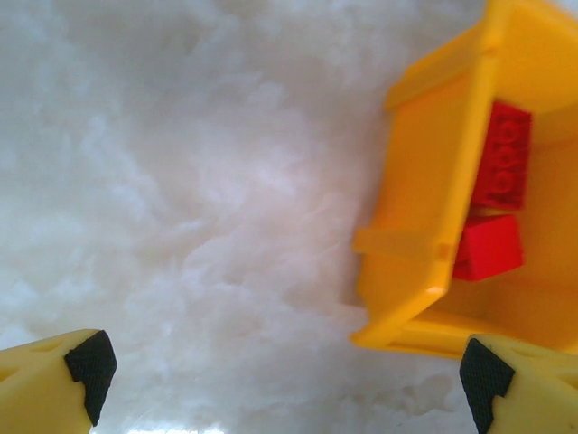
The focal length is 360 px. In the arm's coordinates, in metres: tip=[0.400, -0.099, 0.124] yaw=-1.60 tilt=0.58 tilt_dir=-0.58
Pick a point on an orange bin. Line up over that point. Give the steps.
Orange bin: at (517, 58)
Going straight down, the gripper lands at: (221, 287)
Error right in the picture ≈ 0.144 m
Error up in the picture ≈ 0.125 m
Picture right, in the arm's axes = (cos(yaw), sin(yaw)) = (cos(-1.60), sin(-1.60)) = (-0.029, -1.000)
Picture up, in the arm's axes = (-sin(yaw), cos(yaw)) = (1.000, -0.029)
Move = error right × picture right + error up × picture up = 0.144 × (-0.029, -1.000) + 0.125 × (1.000, -0.029) = (0.121, -0.148) m
Goal = tip + move = (0.400, -0.099) + (0.121, -0.148) = (0.521, -0.247) m
Distance to move = √(0.121² + (-0.148)²) = 0.191 m
Already lined up (within 0.02 m)? 0.191 ≥ 0.02, so no
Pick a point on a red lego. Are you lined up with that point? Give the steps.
Red lego: at (490, 246)
Going straight down, the gripper lands at: (221, 287)
Error right in the picture ≈ 0.150 m
Error up in the picture ≈ 0.024 m
Picture right, in the arm's axes = (cos(yaw), sin(yaw)) = (cos(-1.60), sin(-1.60)) = (-0.029, -1.000)
Picture up, in the arm's axes = (-sin(yaw), cos(yaw)) = (1.000, -0.029)
Move = error right × picture right + error up × picture up = 0.150 × (-0.029, -1.000) + 0.024 × (1.000, -0.029) = (0.020, -0.151) m
Goal = tip + move = (0.400, -0.099) + (0.020, -0.151) = (0.420, -0.250) m
Distance to move = √(0.020² + (-0.151)²) = 0.152 m
Lined up (within 0.02 m)? 0.152 ≥ 0.02, so no
